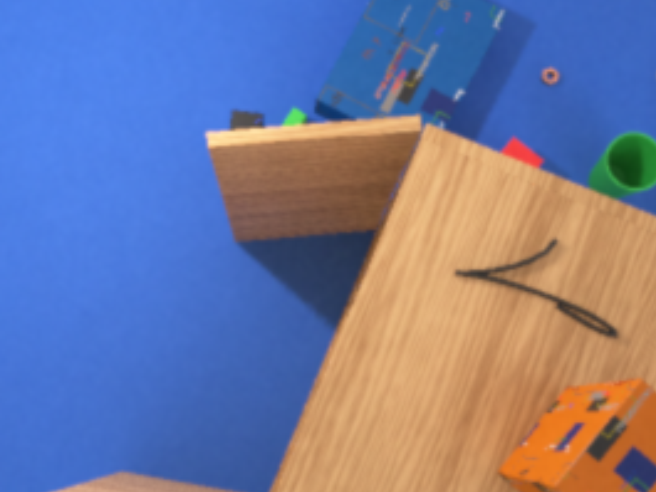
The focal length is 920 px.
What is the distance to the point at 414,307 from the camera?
77.9cm

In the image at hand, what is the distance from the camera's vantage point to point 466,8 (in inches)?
48.11

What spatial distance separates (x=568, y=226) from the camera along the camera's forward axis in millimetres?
798

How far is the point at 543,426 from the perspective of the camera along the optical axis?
0.74 m

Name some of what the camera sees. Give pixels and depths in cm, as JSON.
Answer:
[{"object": "box", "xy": [607, 458], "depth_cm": 59.9}]

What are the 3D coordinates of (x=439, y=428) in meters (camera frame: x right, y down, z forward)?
(0.093, 0.153, 0.760)

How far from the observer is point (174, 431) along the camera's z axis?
1155mm

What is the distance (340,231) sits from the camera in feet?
3.94

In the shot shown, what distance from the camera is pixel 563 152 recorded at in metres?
1.25

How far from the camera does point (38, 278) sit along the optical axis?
3.887 feet

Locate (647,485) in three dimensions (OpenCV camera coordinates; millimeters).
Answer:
(210, 158, 597)
